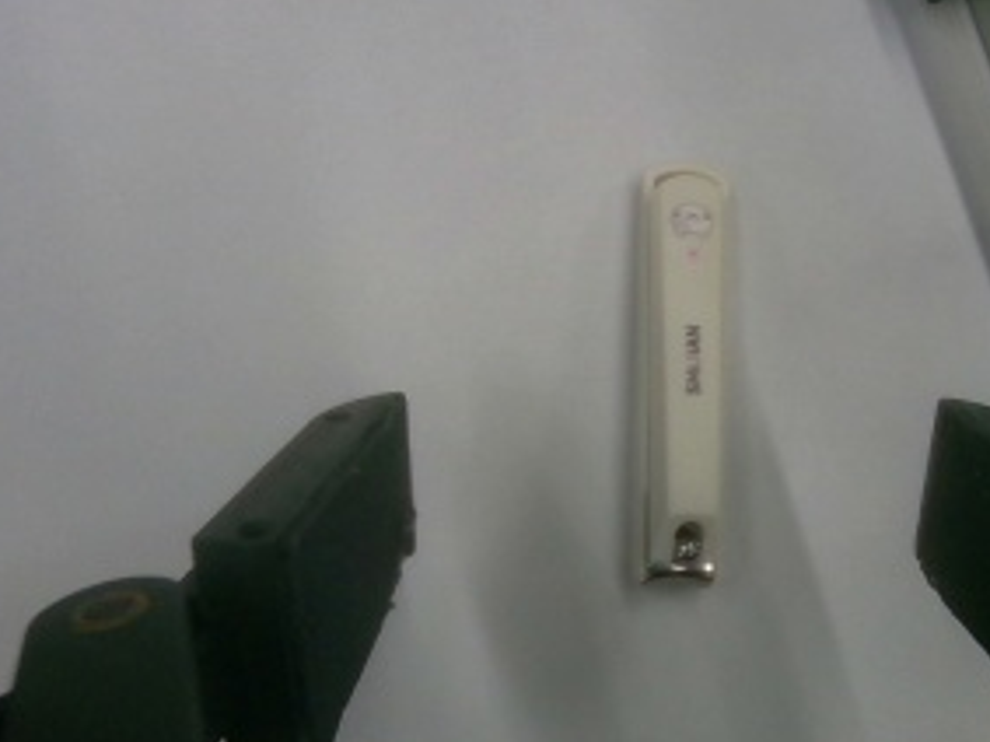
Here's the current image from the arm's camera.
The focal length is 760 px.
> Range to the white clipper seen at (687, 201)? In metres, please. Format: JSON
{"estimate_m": 0.130}
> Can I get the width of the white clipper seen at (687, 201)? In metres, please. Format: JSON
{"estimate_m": 0.013}
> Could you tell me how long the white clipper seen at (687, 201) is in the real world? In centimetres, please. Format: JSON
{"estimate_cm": 6.9}
